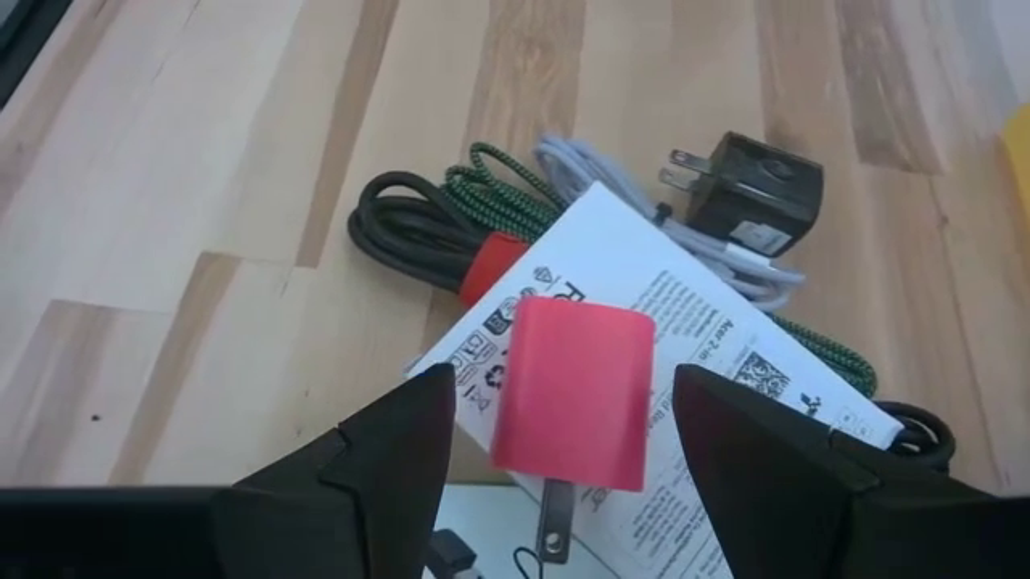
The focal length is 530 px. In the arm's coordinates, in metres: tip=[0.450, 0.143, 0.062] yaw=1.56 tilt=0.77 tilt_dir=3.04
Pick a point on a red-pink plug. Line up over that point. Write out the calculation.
Red-pink plug: pixel (570, 394)
Spot straight below the gripper: (567, 382)
Gap right in the picture ≈ 0.001 m
Gap up in the picture ≈ -0.002 m
Picture right, in the arm's axes = (cos(yaw), sin(yaw)) = (cos(1.56), sin(1.56)) = (0.011, 1.000)
Picture up, in the arm's axes = (-sin(yaw), cos(yaw)) = (-1.000, 0.011)
Move = gap right × picture right + gap up × picture up = 0.001 × (0.011, 1.000) + (-0.002) × (-1.000, 0.011) = (0.002, 0.001) m
New position = tip + move = (0.450, 0.143) + (0.002, 0.001) = (0.452, 0.144) m
Distance to move = √(0.002² + 0.001²) = 0.002 m
Lined up before moving (within 0.02 m)? 0.002 < 0.02, so yes
